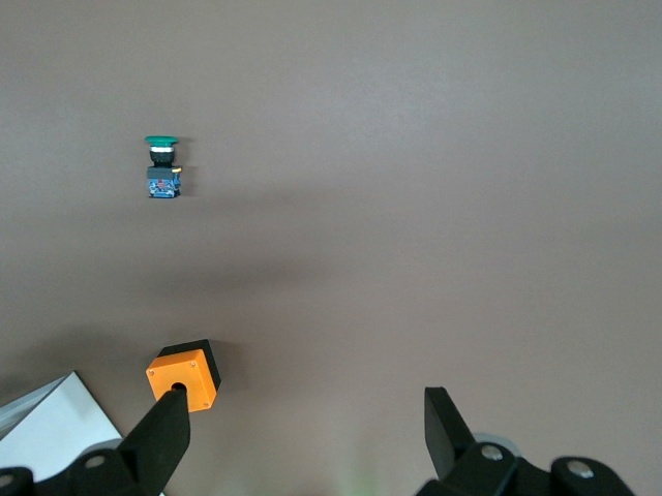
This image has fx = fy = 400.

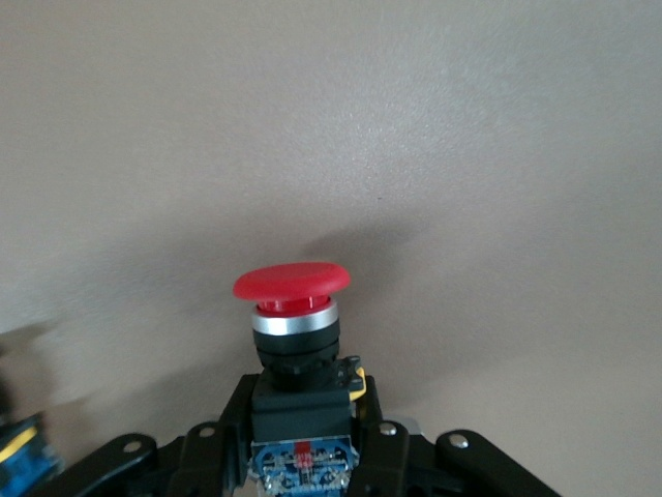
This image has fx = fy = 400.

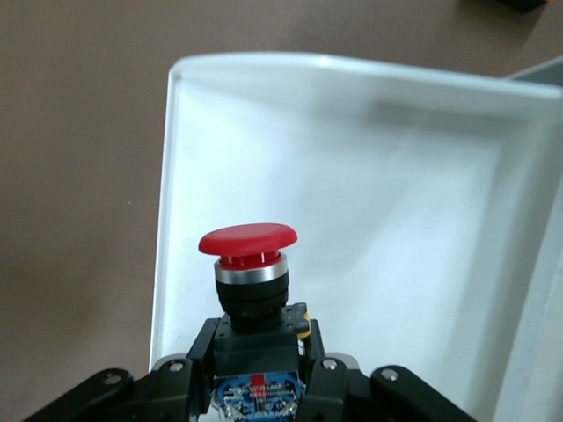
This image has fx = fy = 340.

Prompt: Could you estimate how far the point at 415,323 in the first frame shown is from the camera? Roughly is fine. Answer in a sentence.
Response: The z-distance from the camera to the point at 415,323 in the first frame shown is 61 centimeters.

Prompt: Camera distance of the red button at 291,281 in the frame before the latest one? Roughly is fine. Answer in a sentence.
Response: Seen from the camera, the red button at 291,281 in the frame before the latest one lies at a depth of 12 centimeters.

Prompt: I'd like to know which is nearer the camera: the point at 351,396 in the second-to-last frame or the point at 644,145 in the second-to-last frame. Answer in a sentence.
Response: Of the two, the point at 351,396 in the second-to-last frame and the point at 644,145 in the second-to-last frame, the one nearest the camera is the point at 351,396 in the second-to-last frame.

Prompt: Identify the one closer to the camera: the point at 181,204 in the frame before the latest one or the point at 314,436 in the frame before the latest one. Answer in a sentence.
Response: In the comparison between the point at 181,204 in the frame before the latest one and the point at 314,436 in the frame before the latest one, the closer to the camera is the point at 314,436 in the frame before the latest one.

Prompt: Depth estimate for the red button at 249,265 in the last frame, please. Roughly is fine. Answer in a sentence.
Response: Relative to the camera, the red button at 249,265 in the last frame sits at a depth of 13 centimeters.

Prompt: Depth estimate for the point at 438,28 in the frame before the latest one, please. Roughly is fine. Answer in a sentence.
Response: Looking through the camera, the point at 438,28 in the frame before the latest one is about 15 centimeters away.

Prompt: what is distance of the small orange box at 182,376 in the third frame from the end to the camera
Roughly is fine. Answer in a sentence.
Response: Relative to the camera, the small orange box at 182,376 in the third frame from the end sits at a depth of 55 centimeters.

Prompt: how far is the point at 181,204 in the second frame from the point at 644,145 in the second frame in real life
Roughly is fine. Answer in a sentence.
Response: As the crow flies, the point at 644,145 in the second frame to the point at 181,204 in the second frame is 19 centimeters.

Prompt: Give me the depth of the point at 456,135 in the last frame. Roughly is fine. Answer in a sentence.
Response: The point at 456,135 in the last frame appears at a camera distance of 24 centimeters.

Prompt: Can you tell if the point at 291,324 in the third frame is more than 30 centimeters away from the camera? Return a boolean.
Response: False

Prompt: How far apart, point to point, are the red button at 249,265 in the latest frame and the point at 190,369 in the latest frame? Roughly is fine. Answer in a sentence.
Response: The straight-line distance between the red button at 249,265 in the latest frame and the point at 190,369 in the latest frame is 4 centimeters.

